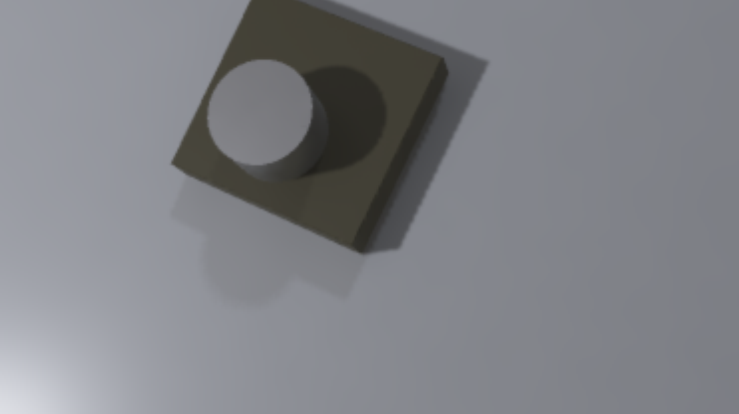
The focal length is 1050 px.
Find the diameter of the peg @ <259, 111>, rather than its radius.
3.2 centimeters
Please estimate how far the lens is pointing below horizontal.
73°
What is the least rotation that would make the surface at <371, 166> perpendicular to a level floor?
90°
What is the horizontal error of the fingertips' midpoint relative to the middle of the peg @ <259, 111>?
13.2 centimeters
